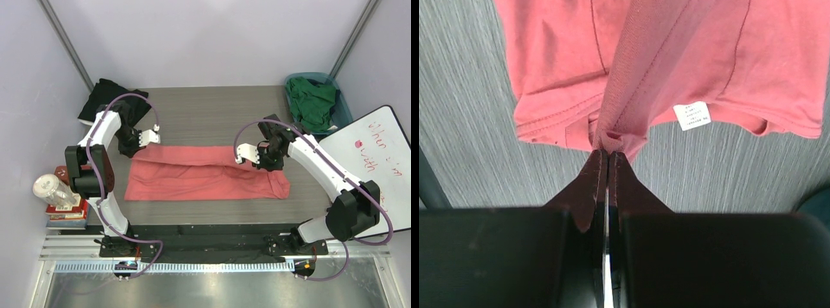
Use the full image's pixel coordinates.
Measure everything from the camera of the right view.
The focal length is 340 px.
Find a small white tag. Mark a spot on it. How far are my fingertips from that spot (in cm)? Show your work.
Where the fingertips would meet: at (609, 155), depth ≈ 14.9 cm
Small white tag: at (692, 115), depth ≈ 27.7 cm
Ahead = object depth − fingertip depth = 27.7 − 14.9 = 12.8 cm
Right of the fingertips ≈ 6.5 cm
Down from the fingertips ≈ -1.7 cm
Total distance = √(ahead² + right² + down²) = √(12.8² + 6.5² + (-1.7)²) = 14.5 cm
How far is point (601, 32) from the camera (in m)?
0.234
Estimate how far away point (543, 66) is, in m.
0.237
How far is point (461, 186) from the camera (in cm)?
32.6
